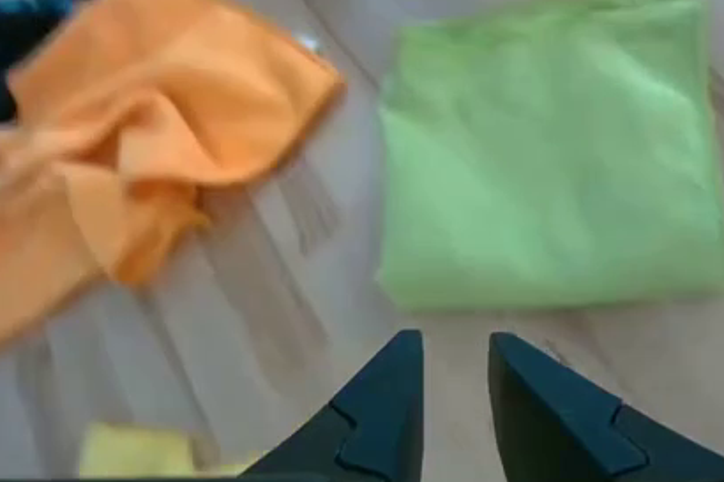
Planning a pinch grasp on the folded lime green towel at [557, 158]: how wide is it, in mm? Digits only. 150
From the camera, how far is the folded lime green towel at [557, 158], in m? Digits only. 0.27
